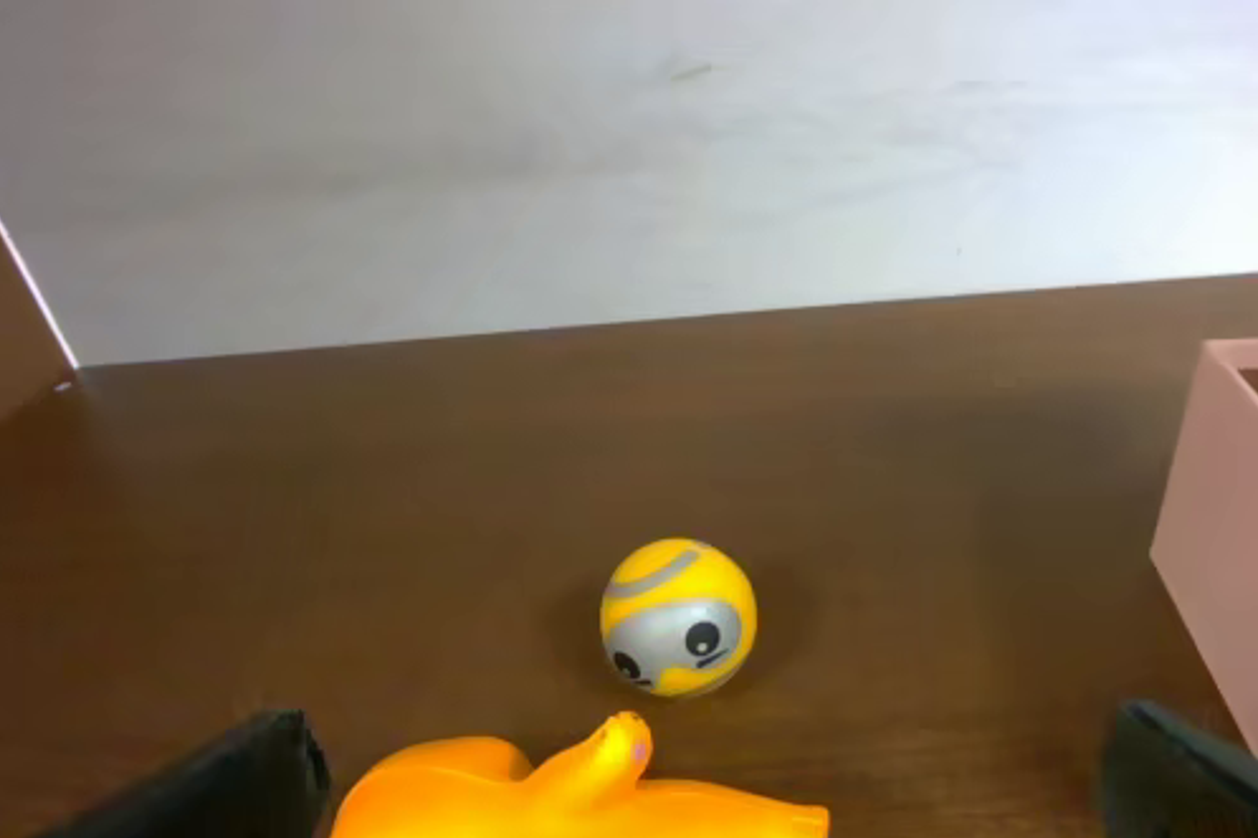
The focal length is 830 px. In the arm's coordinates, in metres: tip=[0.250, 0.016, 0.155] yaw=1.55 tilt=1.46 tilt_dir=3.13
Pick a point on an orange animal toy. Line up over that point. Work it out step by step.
Orange animal toy: pixel (573, 836)
Going straight down, the gripper lands: below the image
Gap right in the image ≈ -0.047 m
Gap up in the image ≈ 0.068 m
Image right, in the arm's axes = (cos(yaw), sin(yaw)) = (cos(1.55), sin(1.55)) = (0.021, 1.000)
Image up, in the arm's axes = (-sin(yaw), cos(yaw)) = (-1.000, 0.021)
Move = gap right × image right + gap up × image up = -0.047 × (0.021, 1.000) + 0.068 × (-1.000, 0.021) = (-0.069, -0.046) m
Goal = tip + move = (0.250, 0.016) + (-0.069, -0.046) = (0.181, -0.030) m
Distance to move = √((-0.069)² + (-0.046)²) = 0.083 m
Lined up before the move (within 0.02 m)? 0.083 ≥ 0.02, so no
